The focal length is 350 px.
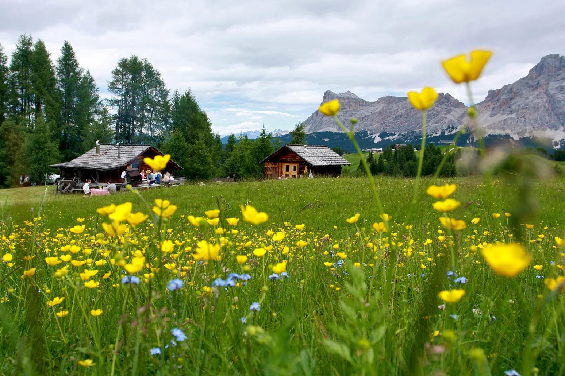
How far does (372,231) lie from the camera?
2.50 meters

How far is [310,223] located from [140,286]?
18.5 ft

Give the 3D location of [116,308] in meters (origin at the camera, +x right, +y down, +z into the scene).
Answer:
(-0.75, 0.54, 1.58)

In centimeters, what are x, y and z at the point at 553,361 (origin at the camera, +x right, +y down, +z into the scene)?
(88, 56, 113)

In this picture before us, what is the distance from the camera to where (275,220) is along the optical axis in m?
7.72

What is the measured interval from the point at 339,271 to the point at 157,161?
4.77 ft

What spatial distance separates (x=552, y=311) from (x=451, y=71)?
1179mm

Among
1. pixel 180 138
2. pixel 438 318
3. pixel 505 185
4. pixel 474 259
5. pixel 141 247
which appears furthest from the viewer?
pixel 180 138

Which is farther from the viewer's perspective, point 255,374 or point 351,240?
point 351,240

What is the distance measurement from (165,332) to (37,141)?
3541 centimetres

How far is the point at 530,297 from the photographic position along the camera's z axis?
149 cm

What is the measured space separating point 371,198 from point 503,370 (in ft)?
29.8

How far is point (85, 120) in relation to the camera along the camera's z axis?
40691 mm

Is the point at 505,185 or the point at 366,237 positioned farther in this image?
the point at 366,237

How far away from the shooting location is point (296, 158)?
92.3 ft

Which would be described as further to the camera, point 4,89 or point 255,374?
point 4,89

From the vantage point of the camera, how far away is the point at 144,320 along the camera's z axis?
1.18 metres

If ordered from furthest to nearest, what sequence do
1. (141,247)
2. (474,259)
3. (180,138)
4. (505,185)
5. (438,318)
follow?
1. (180,138)
2. (141,247)
3. (474,259)
4. (438,318)
5. (505,185)

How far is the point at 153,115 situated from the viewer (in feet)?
145

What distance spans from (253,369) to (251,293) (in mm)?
825

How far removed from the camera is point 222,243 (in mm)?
1501

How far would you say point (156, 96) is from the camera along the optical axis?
4456 centimetres

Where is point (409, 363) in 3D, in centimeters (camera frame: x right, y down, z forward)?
(33, 46, 91)
